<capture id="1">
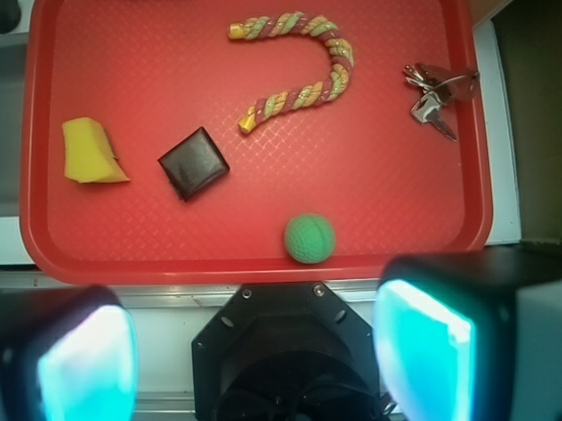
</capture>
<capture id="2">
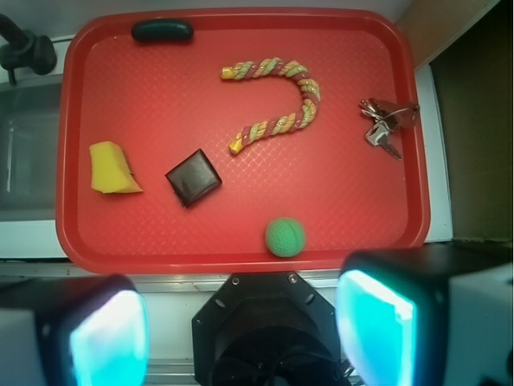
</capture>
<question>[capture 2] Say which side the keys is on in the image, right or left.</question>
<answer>right</answer>
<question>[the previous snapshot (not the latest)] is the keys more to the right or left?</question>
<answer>right</answer>
